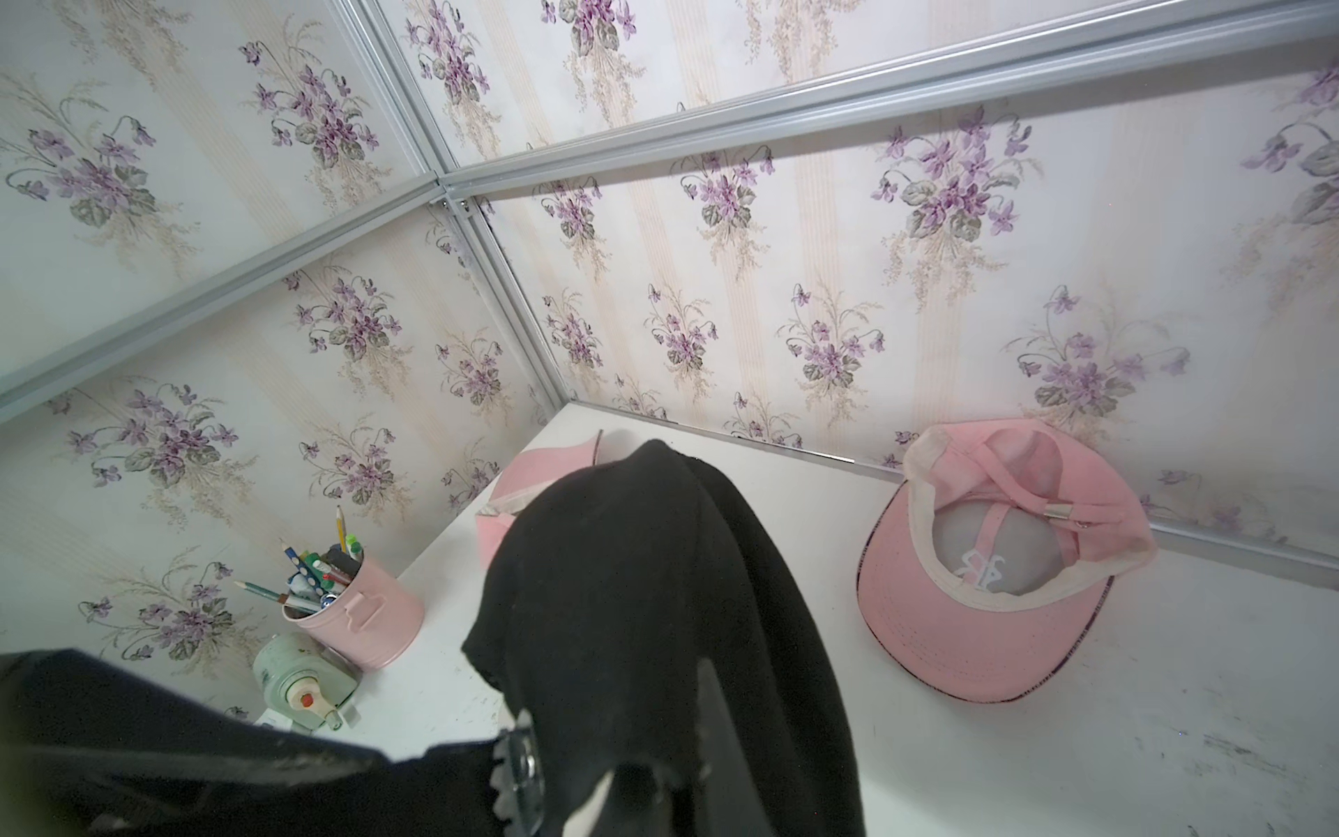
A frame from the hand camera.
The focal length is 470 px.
Q: Would panning the wrist camera slightly right bring the cap at pixel (1011, 527) nearer the image centre?
A: yes
Q: Starting from the middle of the photo, should the arm slide left or right to avoid the cap at pixel (1011, 527)?
A: left
